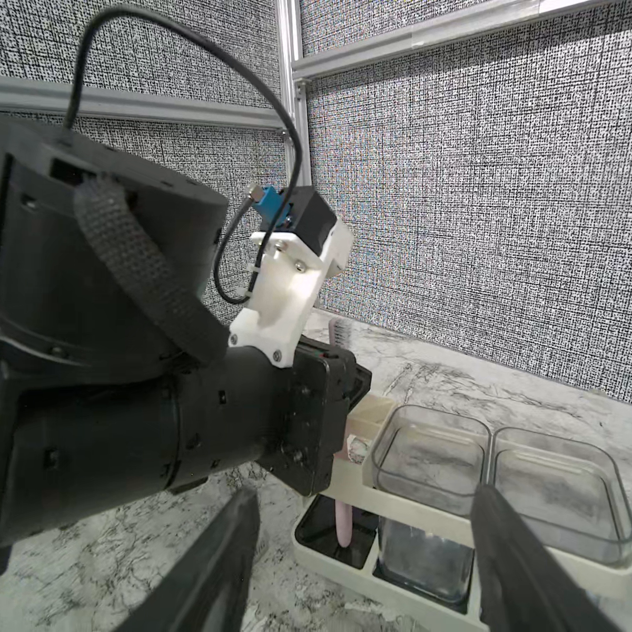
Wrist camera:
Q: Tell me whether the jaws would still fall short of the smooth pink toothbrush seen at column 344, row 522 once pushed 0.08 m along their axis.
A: yep
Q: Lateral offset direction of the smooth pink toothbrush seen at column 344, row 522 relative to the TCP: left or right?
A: Should be left.
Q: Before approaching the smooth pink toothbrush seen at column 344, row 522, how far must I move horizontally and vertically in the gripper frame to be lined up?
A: Move 0.018 m to the left and 0.176 m down.
